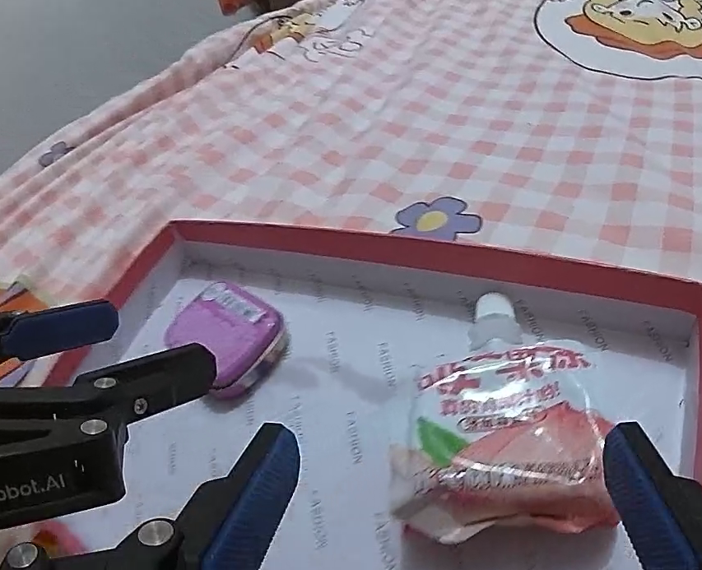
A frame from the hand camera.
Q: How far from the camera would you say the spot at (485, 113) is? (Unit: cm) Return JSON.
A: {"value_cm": 36.9}
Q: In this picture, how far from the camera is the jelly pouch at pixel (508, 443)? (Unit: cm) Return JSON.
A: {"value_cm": 13.6}
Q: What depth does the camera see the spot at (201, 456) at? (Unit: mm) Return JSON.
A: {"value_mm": 203}
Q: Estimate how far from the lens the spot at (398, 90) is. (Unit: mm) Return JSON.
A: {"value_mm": 420}
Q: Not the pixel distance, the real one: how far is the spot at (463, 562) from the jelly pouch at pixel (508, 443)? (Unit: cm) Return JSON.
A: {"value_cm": 4.6}
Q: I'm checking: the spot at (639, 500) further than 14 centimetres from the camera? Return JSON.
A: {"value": false}
